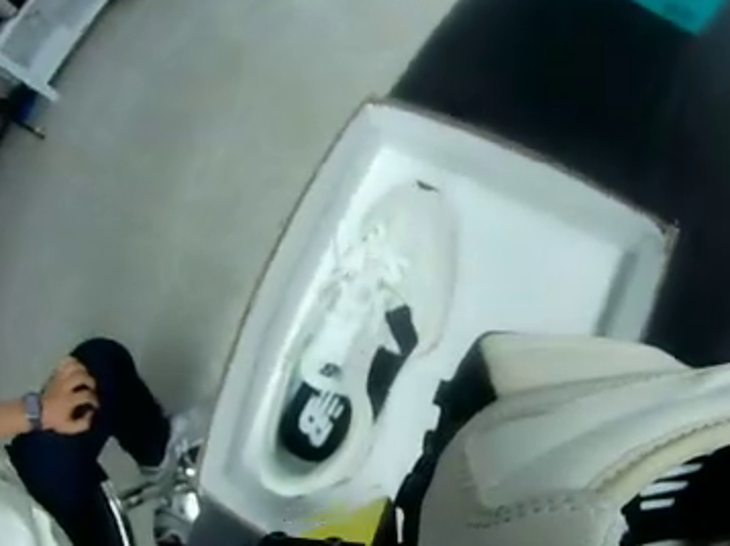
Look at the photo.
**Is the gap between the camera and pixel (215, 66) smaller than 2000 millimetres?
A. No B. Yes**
B

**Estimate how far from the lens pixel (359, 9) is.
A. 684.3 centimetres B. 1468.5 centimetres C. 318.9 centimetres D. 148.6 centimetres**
D

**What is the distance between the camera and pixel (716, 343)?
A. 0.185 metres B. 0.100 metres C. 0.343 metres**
C

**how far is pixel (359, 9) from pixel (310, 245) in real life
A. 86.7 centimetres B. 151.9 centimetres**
B

